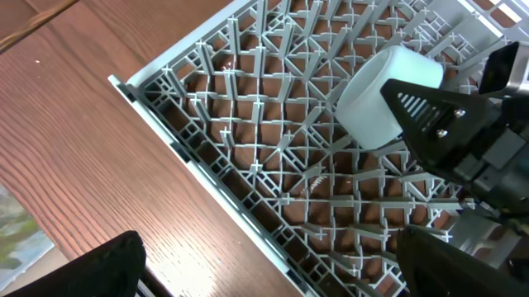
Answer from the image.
1. How far is the white cup from my fingertips?
The gap is 0.203 m.
